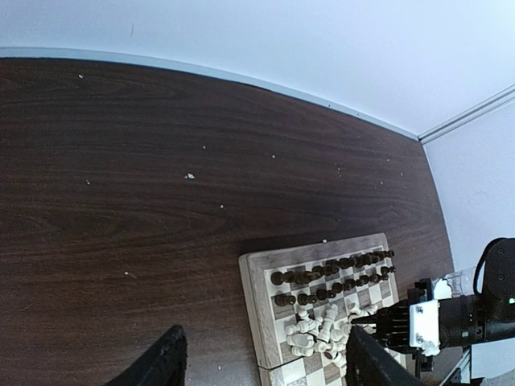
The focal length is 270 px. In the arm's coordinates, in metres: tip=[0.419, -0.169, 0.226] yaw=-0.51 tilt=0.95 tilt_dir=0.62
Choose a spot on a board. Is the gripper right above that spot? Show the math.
Board: at (282, 369)
Where the gripper would land: (167, 315)
Offset right in the picture ~ 0.135 m
Offset up in the picture ~ -0.064 m
Picture right, in the arm's axes = (cos(yaw), sin(yaw)) = (cos(-0.51), sin(-0.51)) = (0.873, -0.488)
Picture up, in the arm's axes = (-sin(yaw), cos(yaw)) = (0.488, 0.873)
Move = offset right * picture right + offset up * picture up = 0.135 * (0.873, -0.488) + (-0.064) * (0.488, 0.873) = (0.087, -0.122) m
Goal = tip + move = (0.419, -0.169) + (0.087, -0.122) = (0.506, -0.291) m
Length of the move = sqrt(0.087**2 + (-0.122)**2) = 0.150 m
Lined up (within 0.02 m)? 0.150 >= 0.02, so no
